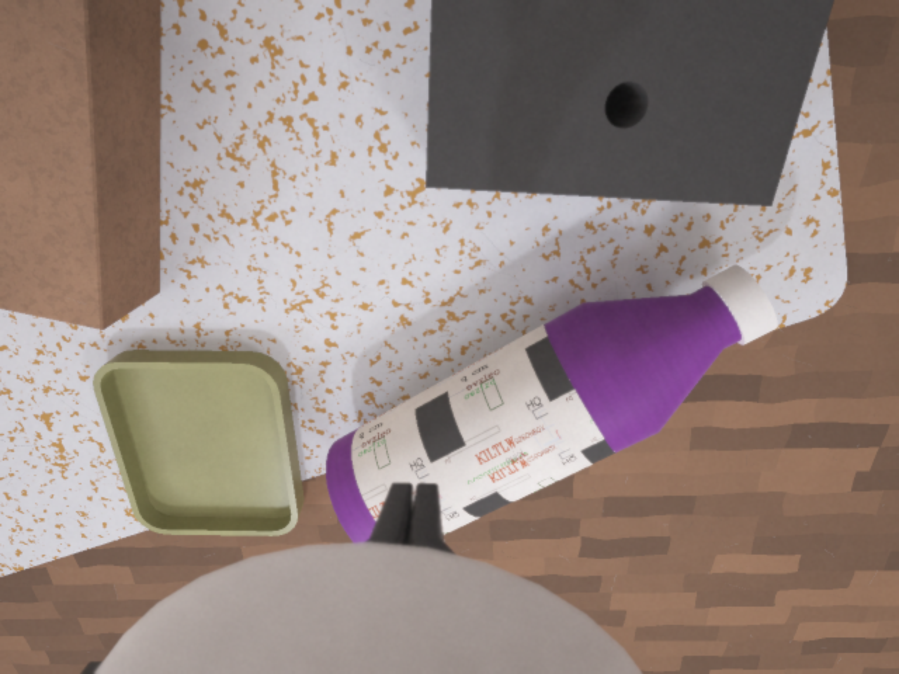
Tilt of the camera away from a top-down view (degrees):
25
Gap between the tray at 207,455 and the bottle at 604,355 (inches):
1.1
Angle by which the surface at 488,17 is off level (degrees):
0
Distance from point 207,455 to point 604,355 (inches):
8.5
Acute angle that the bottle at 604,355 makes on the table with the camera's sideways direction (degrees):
33
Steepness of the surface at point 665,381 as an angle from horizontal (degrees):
26
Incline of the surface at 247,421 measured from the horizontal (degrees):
0
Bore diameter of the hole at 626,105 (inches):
0.5
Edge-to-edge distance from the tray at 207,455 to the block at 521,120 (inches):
4.8
